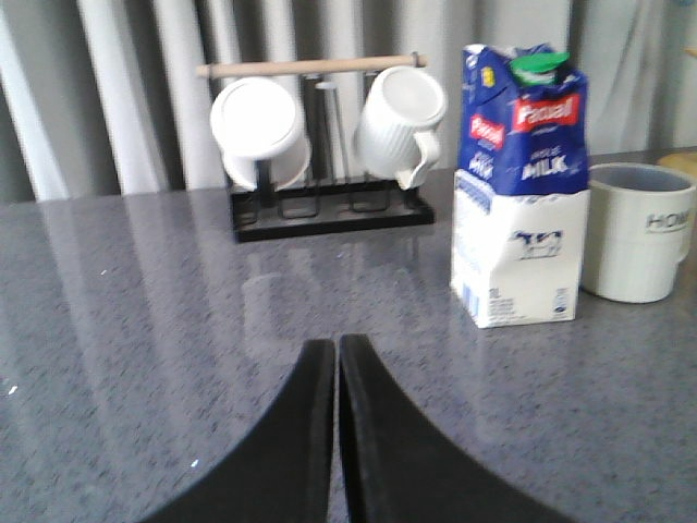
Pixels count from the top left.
Looking at pixel <552, 56> and pixel <285, 162>, what sits nearer the lens is pixel <552, 56>.
Looking at pixel <174, 84> and pixel <652, 144>, what sits nearer the lens is pixel <174, 84>.
Looking at pixel <540, 278> and pixel <637, 441>, what sits nearer the lens is pixel <637, 441>.
The range from the camera to pixel <171, 363> is 37.6 centimetres.
Measured point to point, pixel <171, 363> and pixel <552, 56> are 32.7 centimetres apart.
From pixel <637, 441> to pixel <174, 84> it is 62.1 centimetres.
